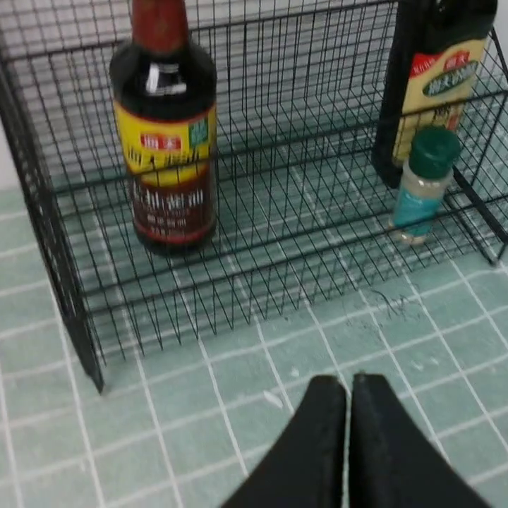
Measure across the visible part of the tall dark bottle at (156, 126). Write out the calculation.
True size ≈ 6.2 cm
Edges: (118, 132), (215, 118)
Size in pixels = √((215 - 118)² + (132 - 118)²) = 98 px
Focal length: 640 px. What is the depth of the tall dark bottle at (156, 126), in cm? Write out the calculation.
Distance = focal length × true size / size in pixels = 640 × 6.2 / 98 = 40.5 cm
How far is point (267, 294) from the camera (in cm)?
54.6
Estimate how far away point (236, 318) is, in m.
0.528
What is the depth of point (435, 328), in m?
0.554
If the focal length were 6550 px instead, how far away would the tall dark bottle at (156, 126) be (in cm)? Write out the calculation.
Distance = focal length × true size / size in pixels = 6550 × 6.2 / 98 = 414.4 cm
